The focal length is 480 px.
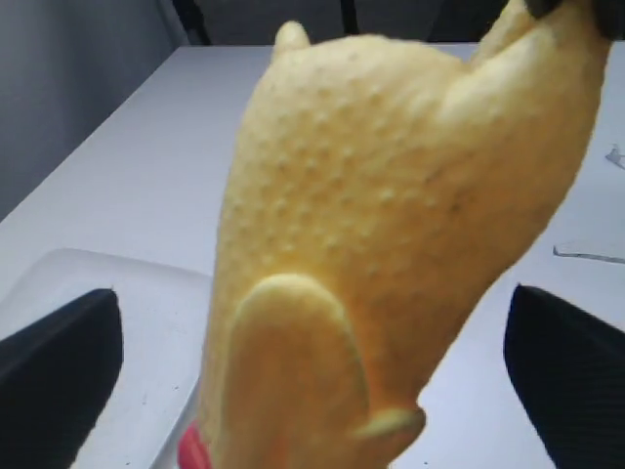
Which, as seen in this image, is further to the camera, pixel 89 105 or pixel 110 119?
pixel 89 105

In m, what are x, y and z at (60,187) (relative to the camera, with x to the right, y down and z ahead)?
(-0.295, -0.030, 0.571)

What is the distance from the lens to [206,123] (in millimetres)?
606

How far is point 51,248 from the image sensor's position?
19.77 inches

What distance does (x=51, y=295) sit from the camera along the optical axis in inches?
17.86

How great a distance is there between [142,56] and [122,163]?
1.279 ft

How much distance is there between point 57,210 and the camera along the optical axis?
542 mm

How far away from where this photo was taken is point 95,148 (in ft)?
2.012

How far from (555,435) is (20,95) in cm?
81.9

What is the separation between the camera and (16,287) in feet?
1.534

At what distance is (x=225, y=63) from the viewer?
2.304 feet

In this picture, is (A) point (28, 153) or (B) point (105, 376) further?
(A) point (28, 153)

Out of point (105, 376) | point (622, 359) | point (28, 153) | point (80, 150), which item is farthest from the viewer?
point (28, 153)

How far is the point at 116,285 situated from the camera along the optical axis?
44.8cm

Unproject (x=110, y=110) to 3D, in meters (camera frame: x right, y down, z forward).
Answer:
(-0.355, -0.181, 0.860)

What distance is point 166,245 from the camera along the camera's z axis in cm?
47.3

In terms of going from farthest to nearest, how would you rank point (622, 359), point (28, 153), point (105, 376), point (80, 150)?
1. point (28, 153)
2. point (80, 150)
3. point (105, 376)
4. point (622, 359)

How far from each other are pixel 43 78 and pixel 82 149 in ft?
0.699

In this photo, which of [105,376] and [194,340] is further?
[194,340]

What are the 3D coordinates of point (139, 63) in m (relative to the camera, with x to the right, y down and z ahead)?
(-0.314, -0.272, 0.886)

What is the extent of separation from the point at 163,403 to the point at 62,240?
236mm

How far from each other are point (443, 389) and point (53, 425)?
0.297 metres

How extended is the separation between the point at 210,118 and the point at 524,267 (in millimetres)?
407
